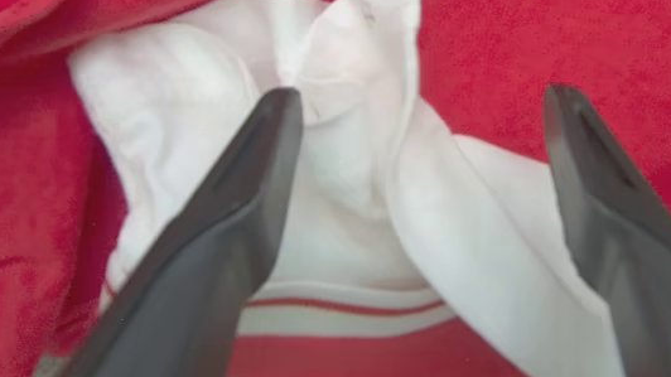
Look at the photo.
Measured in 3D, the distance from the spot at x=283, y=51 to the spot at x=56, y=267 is 62 millimetres.
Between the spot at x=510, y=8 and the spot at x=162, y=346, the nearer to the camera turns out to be the spot at x=162, y=346.
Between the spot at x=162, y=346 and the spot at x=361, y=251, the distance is 59 millimetres.
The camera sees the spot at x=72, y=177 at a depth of 127 millimetres.
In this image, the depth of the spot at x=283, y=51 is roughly 125 millimetres.
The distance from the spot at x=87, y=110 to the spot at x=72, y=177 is 14 millimetres.
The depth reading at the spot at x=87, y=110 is 124 millimetres.
